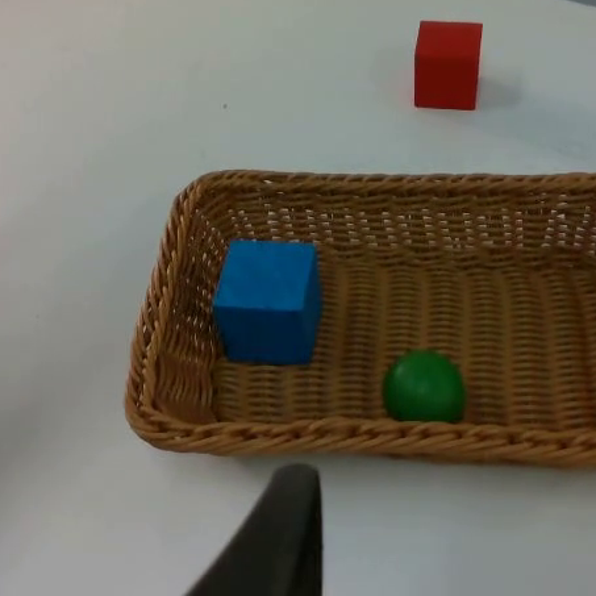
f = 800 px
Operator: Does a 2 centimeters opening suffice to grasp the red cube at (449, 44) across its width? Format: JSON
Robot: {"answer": false}
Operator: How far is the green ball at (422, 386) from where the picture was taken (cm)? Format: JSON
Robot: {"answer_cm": 40.7}
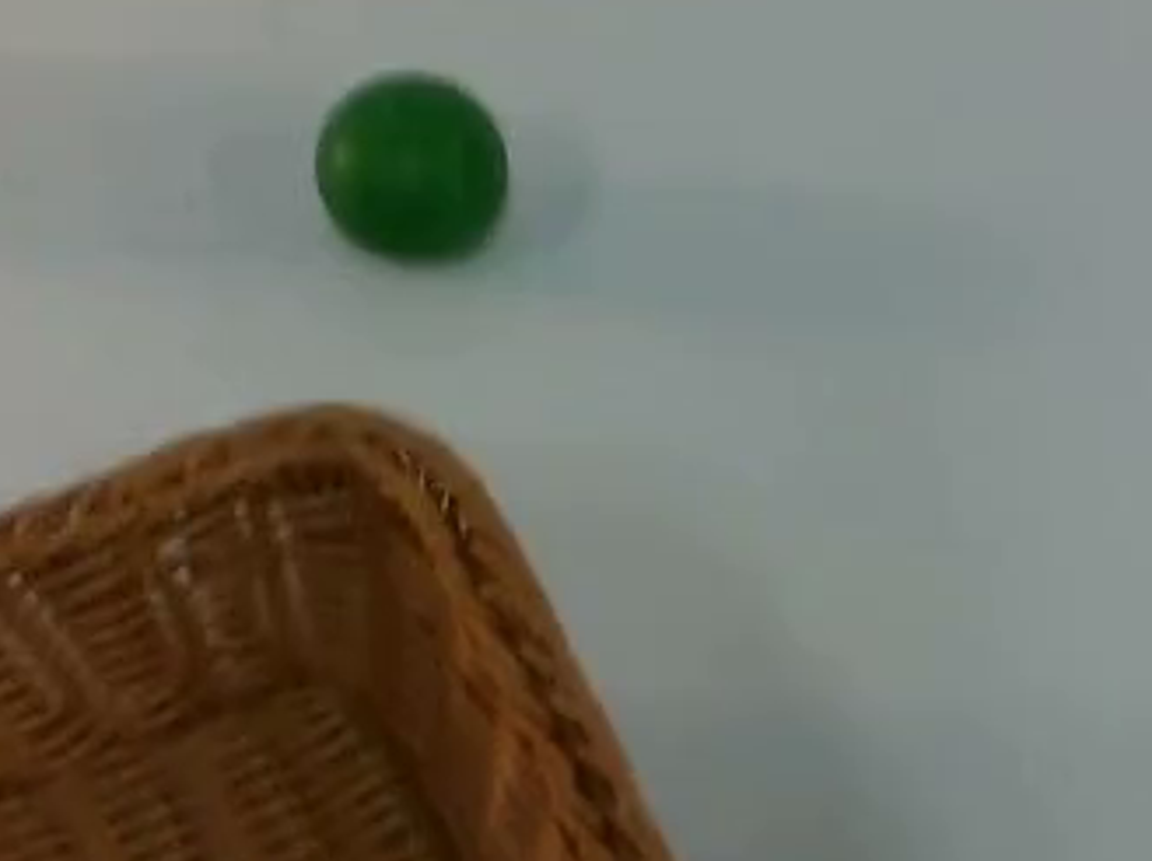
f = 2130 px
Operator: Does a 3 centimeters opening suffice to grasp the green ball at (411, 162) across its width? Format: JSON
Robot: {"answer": false}
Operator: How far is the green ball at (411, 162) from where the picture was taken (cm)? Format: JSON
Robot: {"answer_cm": 48.7}
